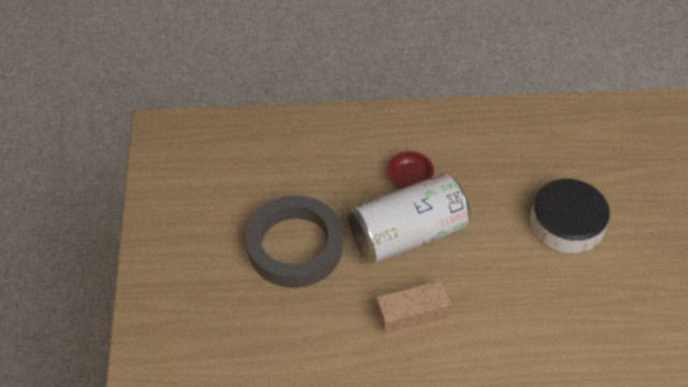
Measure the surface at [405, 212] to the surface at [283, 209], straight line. 15 cm
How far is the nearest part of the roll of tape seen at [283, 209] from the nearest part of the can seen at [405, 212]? 1 cm
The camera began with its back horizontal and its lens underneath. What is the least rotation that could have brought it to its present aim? 36 deg
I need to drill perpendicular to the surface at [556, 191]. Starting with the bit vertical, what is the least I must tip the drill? 0 deg
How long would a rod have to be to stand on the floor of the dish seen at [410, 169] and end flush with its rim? 1 cm
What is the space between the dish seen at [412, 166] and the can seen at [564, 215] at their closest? 12 cm
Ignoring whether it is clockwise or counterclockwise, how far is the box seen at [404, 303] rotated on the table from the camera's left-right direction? 16 deg
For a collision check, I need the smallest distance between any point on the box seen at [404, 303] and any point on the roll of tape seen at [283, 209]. 7 cm
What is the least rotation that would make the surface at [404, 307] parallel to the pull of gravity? 90 deg
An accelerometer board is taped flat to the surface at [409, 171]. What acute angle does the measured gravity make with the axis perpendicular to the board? 0 deg
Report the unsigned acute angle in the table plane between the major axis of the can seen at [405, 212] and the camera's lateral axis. 24 deg
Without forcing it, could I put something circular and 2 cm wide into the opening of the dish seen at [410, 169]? Yep
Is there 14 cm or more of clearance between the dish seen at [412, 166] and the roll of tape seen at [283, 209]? Nope
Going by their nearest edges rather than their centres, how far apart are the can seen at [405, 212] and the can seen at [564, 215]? 7 cm
